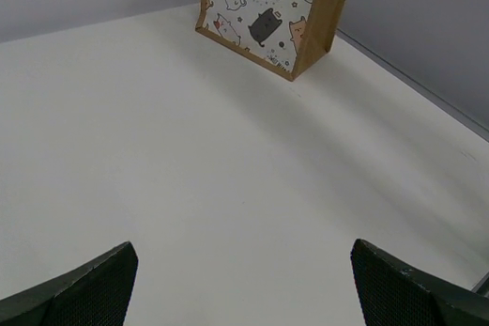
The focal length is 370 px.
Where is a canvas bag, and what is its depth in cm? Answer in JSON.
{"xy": [278, 22], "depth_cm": 56.6}
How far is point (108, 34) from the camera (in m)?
0.624
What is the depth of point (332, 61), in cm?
67.0
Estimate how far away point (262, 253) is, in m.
0.409
